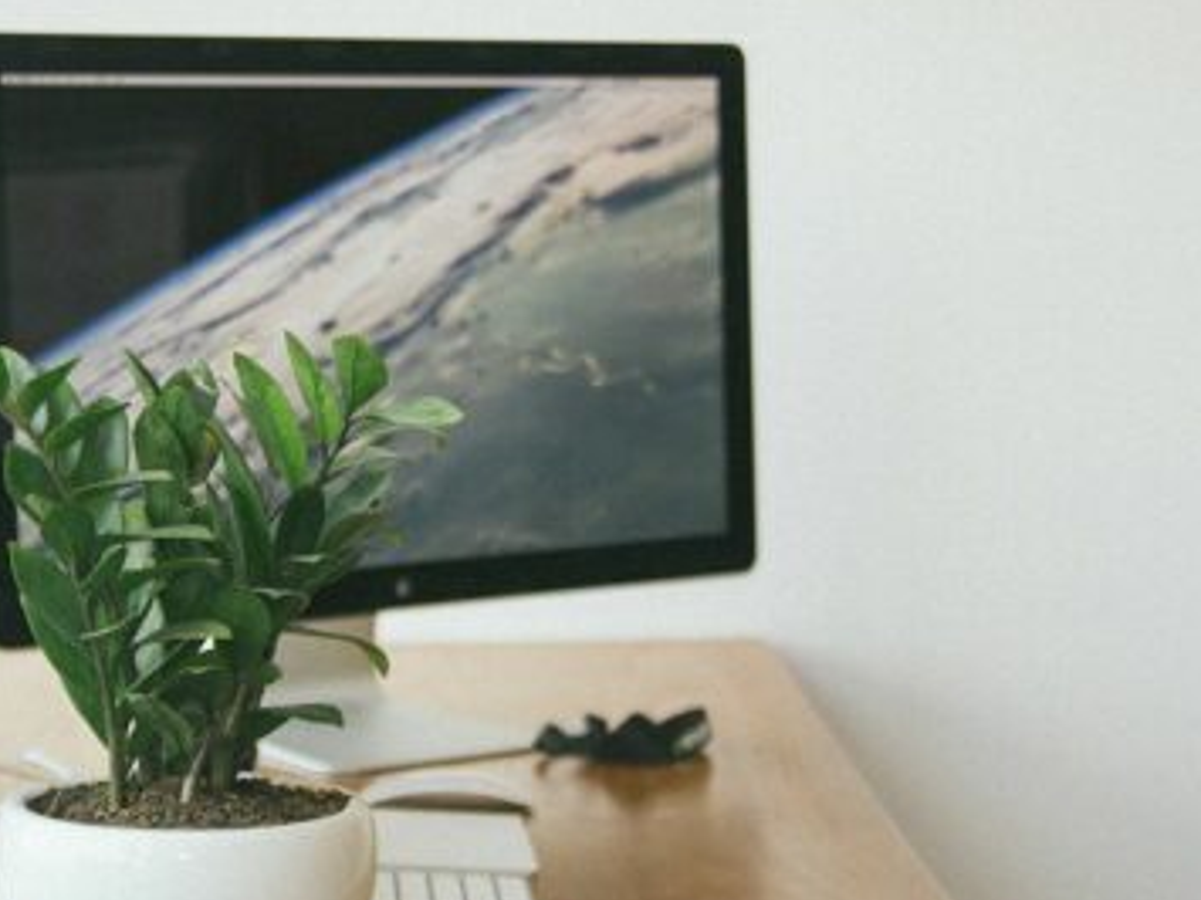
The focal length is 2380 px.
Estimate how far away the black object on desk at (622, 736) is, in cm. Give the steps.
Edge pixels: (532, 746), (712, 733)
Real size ~ 12.5 cm
Size in pixels = sqrt((712 - 532)**2 + (746 - 733)**2) = 180 px
Distance = focal length * real size / size in pixels = 2380 * 12.5 / 180 = 165.3 cm
